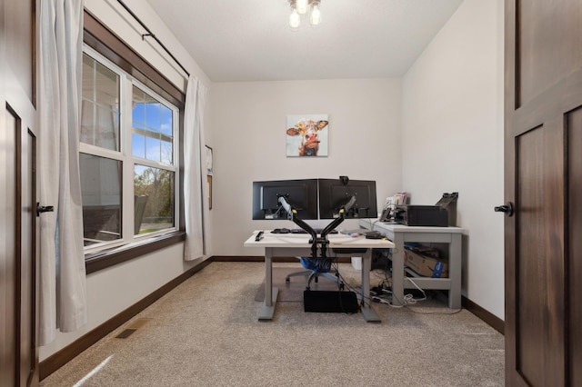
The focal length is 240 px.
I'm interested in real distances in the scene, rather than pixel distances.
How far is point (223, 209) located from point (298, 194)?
2177 millimetres

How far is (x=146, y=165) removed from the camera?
2533 millimetres

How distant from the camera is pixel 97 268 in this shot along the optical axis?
67.4 inches

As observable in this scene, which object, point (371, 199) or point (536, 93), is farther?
point (371, 199)

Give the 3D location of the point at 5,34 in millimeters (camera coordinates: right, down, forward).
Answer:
(-880, -491, 752)

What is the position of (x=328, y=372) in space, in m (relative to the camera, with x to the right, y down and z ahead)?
(0.22, 1.06, 1.44)

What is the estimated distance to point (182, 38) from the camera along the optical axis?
283 cm

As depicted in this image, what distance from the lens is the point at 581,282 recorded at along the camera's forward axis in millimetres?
753

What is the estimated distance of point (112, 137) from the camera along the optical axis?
83.6 inches

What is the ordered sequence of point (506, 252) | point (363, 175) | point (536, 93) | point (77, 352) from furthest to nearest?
point (363, 175) → point (77, 352) → point (506, 252) → point (536, 93)

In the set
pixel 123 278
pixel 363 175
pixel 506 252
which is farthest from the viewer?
pixel 363 175

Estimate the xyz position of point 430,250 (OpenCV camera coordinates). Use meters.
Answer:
(1.52, 0.62, 2.66)

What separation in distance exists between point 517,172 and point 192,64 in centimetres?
356

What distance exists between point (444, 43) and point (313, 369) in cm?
327

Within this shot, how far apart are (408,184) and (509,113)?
98.1 inches

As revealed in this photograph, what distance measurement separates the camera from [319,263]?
95.5 inches

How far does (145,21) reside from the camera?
2264 millimetres

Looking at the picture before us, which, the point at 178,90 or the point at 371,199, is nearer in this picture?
the point at 371,199

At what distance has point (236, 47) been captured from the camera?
3.00 meters

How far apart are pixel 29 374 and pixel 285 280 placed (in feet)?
7.37

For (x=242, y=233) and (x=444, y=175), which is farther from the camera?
(x=242, y=233)

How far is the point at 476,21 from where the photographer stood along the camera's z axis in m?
2.13

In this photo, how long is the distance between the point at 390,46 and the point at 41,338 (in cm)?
396
